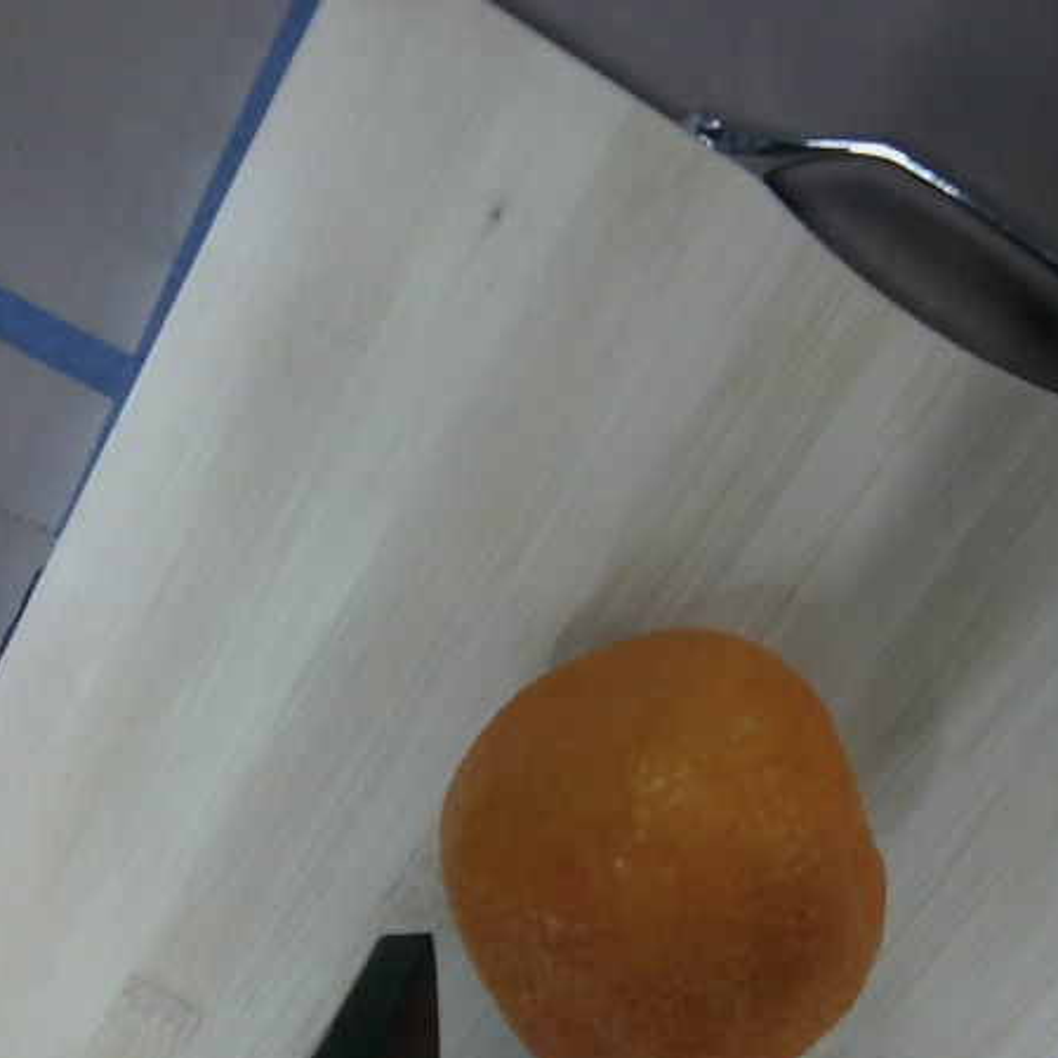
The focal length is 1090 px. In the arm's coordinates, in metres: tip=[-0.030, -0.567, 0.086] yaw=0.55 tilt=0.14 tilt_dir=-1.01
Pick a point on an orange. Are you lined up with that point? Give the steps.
Orange: at (665, 868)
Going straight down, the gripper lands at: (760, 961)
Offset right in the image ≈ -0.014 m
Offset up in the image ≈ 0.016 m
Image right, in the arm's axes = (cos(yaw), sin(yaw)) = (cos(0.55), sin(0.55)) = (0.853, 0.523)
Image up, in the arm's axes = (-sin(yaw), cos(yaw)) = (-0.523, 0.853)
Move = offset right * image right + offset up * image up = -0.014 * (0.853, 0.523) + 0.016 * (-0.523, 0.853) = (-0.020, 0.006) m
Target = tip + move = (-0.030, -0.567) + (-0.020, 0.006) = (-0.050, -0.561) m
Length of the move = sqrt((-0.020)^2 + 0.006^2) = 0.021 m
Lined up (within 0.02 m)? 0.021 >= 0.02, so no
